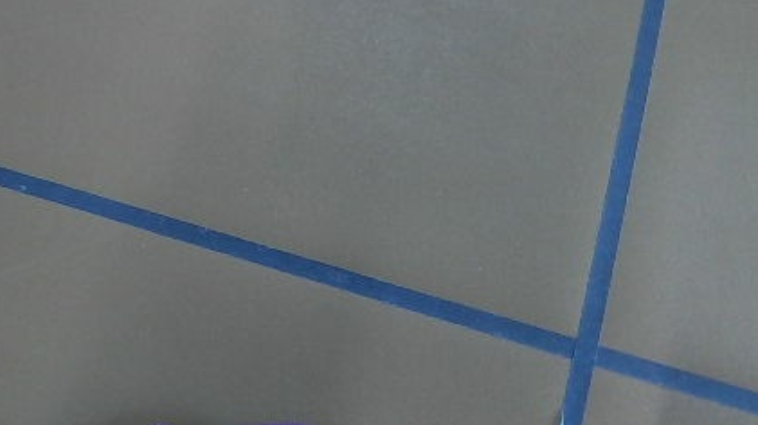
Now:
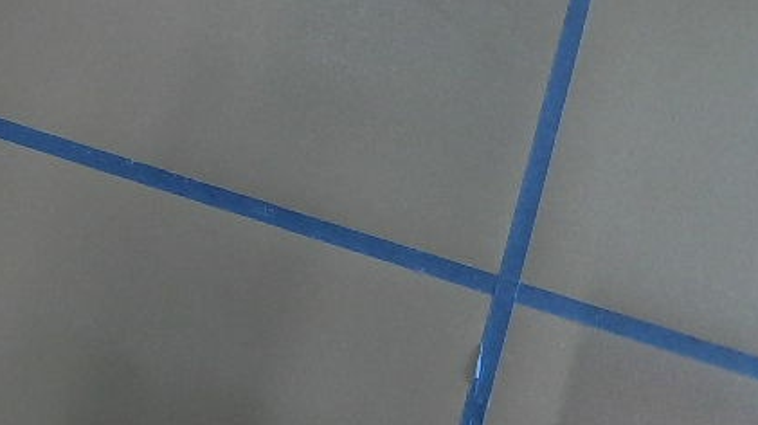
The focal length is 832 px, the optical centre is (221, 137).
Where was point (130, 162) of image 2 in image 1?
[203, 230]
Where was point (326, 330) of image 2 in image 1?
[404, 396]
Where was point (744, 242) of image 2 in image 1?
out of view
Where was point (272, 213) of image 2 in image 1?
[345, 278]
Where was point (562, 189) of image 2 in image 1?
[636, 250]
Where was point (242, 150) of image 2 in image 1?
[313, 216]
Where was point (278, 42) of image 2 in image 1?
[344, 108]
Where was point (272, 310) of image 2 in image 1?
[349, 377]
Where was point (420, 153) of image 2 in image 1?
[491, 216]
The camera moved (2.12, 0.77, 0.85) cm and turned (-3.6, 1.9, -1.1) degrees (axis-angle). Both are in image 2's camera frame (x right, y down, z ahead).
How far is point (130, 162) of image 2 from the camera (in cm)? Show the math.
Match in image 1: (203, 230)
Lens distortion: small
Without the rotation = (203, 230) rotated by (3.6, -1.9, 1.1) degrees = (174, 177)
Parallax in x = 174 − 130 = 44 px
Pixels from centre = 174 − 221 = -47 px
Depth = (focal length × move right − pixels from centre × move ahead) / parallax = (832 × 2.12 − (-47) × 0.85) / 44 = (1763.84 − (-39.95)) / 44 = 1803.79 / 44 = 41.0 cm
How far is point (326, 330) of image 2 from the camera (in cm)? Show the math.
Match in image 1: (404, 396)
Lens distortion: small
Without the rotation = (404, 396) rotated by (3.6, -1.9, 1.1) degrees = (368, 341)
Parallax in x = 368 − 326 = 42 px
Pixels from centre = 368 − 221 = 147 px
Depth = (focal length × move right − pixels from centre × move ahead) / parallax = (832 × 2.12 − 147 × 0.85) / 42 = (1763.84 − 124.95) / 42 = 1638.89 / 42 = 39.0 cm
